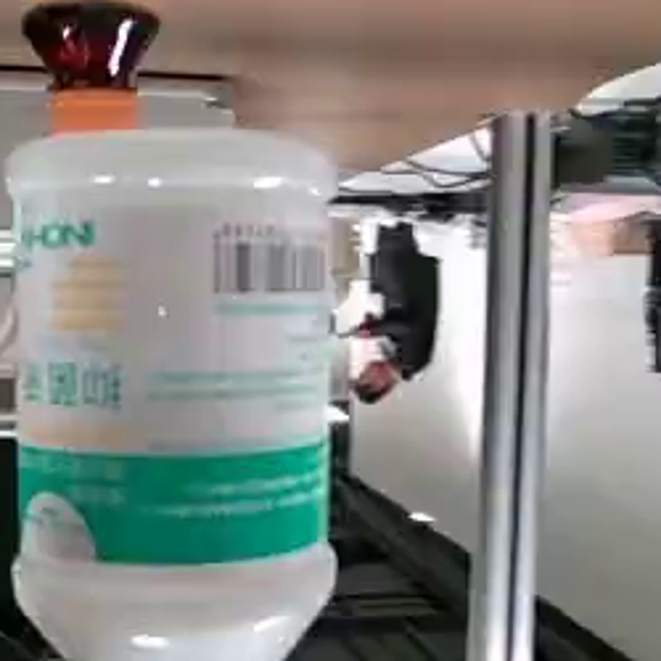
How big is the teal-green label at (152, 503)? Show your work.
Actual span ≈ 4.1 cm
Edges: (22, 505), (326, 502)
Span in the image = √((326 - 22)² + (505 - 502)²) = 304 px
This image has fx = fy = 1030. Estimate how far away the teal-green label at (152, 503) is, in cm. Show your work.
Depth = focal length × actual span / span in the image = 1030 × 4.1 / 304 = 13.9 cm
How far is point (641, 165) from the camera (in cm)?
85.9
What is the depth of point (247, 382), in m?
0.13
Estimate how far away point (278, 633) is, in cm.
13.4
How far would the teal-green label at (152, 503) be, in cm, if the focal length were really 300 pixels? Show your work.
Depth = focal length × actual span / span in the image = 300 × 4.1 / 304 = 4.0 cm
